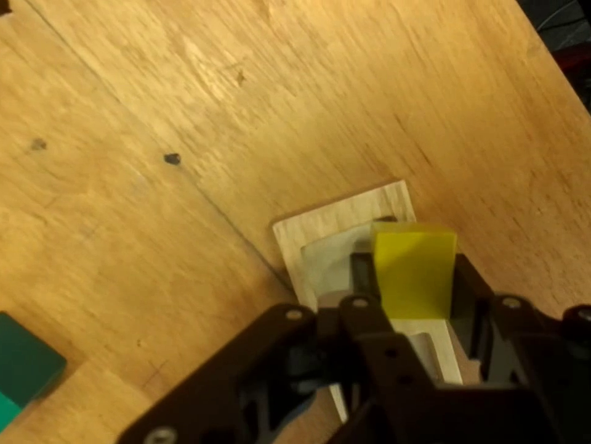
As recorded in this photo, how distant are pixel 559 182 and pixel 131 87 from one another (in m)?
0.176

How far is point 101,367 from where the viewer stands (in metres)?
0.187

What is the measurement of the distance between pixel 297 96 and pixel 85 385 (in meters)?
0.142

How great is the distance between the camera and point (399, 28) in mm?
171

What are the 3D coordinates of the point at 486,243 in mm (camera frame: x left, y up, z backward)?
(-81, -9, -187)

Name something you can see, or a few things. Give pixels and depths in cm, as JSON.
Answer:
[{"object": "tray", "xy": [342, 214], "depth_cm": 16.9}, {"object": "yellow block", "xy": [416, 277], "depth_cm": 15.3}]

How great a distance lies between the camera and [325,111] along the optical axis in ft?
0.574

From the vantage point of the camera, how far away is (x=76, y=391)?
0.616ft

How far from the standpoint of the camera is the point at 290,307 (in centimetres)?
12.1

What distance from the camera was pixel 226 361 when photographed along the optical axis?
0.102 metres

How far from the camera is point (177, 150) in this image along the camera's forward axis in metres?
0.175

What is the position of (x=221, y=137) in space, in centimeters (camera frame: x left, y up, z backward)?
(2.8, 3.2, -17.5)

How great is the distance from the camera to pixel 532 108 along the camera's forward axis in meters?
0.179

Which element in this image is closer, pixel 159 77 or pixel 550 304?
pixel 159 77

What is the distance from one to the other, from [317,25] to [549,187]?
0.383 ft

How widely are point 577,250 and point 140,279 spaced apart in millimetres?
185
